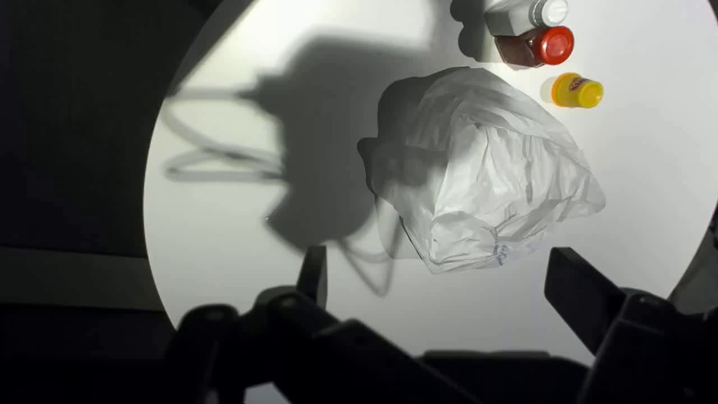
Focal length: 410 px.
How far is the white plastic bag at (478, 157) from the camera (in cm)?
60.1
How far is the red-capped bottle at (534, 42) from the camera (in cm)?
48.8
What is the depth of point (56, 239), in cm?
132.4
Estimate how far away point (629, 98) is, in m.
0.644
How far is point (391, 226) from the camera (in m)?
0.672
